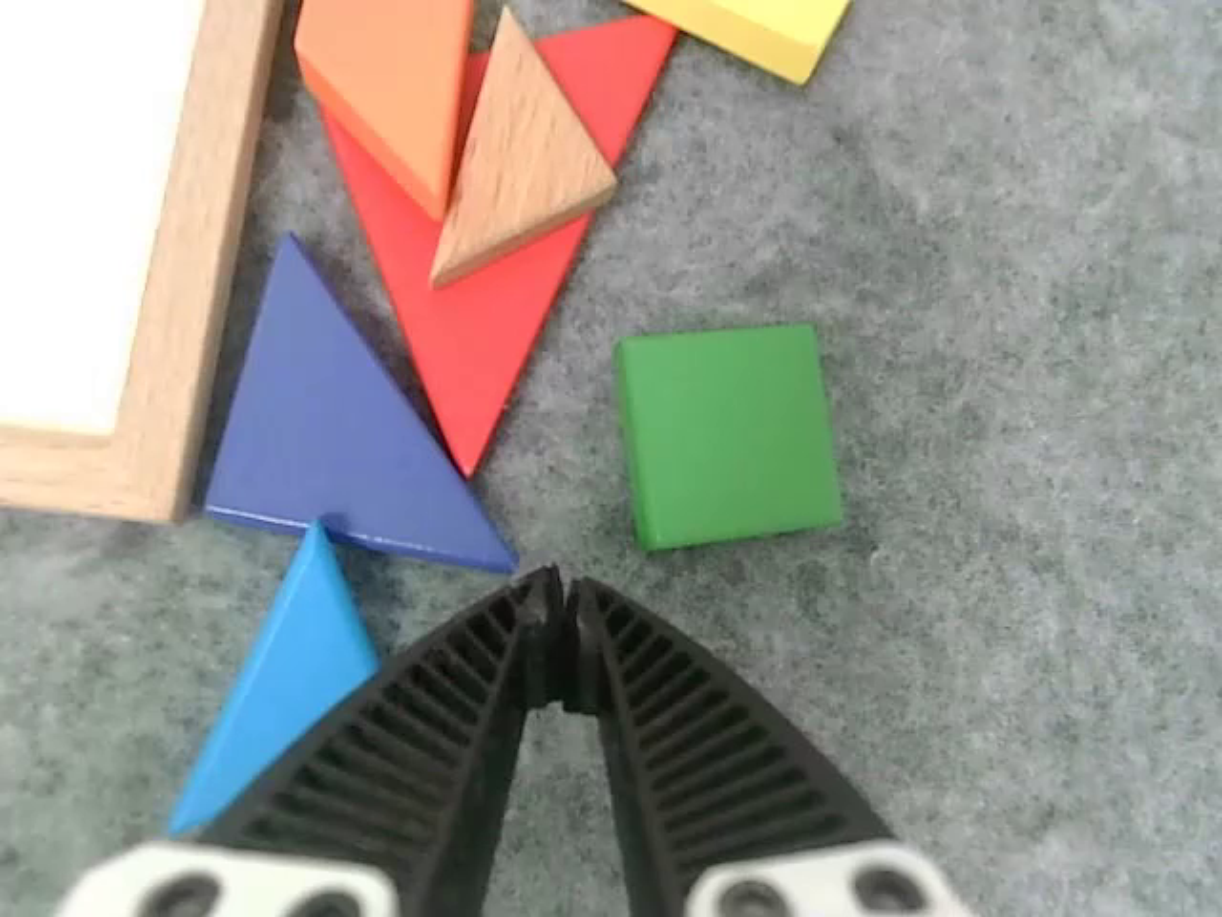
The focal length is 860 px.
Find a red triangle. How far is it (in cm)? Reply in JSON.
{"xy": [480, 316], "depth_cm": 14.0}
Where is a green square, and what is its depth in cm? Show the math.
Position in the image: (726, 432)
Edges: (714, 331), (741, 540)
Size in pixels = √((741 - 714)² + (540 - 331)²) = 211 px
Physical size ≈ 3.4 cm
Depth = focal length × physical size / size in pixels = 860 × 3.4 / 211 = 13.9 cm
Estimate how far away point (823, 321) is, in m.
0.16
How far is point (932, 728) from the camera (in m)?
0.15
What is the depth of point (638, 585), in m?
0.14
